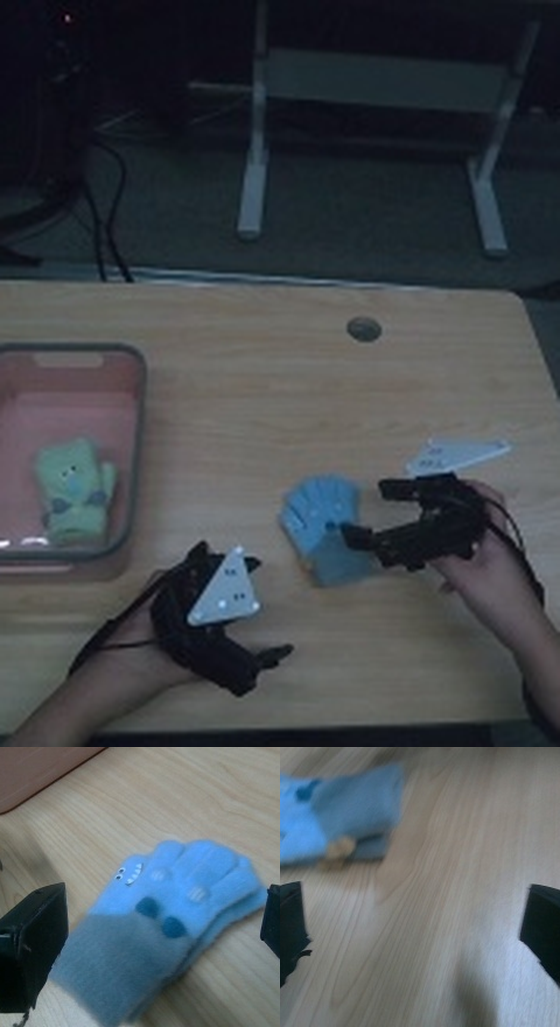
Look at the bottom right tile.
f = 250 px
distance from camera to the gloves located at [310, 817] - 160 mm.
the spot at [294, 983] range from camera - 121 mm.
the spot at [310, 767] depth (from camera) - 228 mm.
